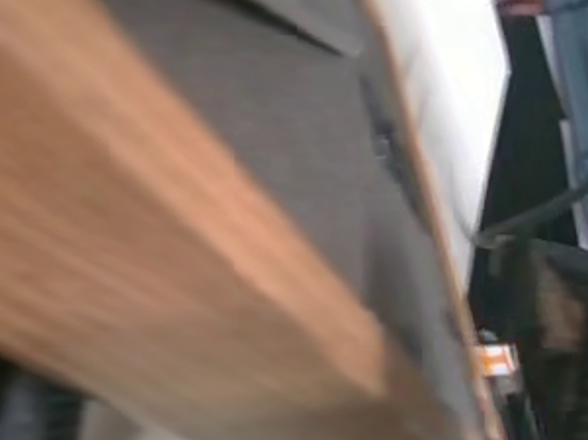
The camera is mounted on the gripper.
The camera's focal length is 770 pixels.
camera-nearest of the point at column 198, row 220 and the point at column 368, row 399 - the point at column 198, row 220
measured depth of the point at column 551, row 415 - 0.084 m
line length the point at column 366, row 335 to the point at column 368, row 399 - 0.006 m
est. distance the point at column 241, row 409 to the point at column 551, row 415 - 0.034 m
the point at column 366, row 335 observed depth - 0.077 m
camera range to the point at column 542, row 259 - 0.088 m
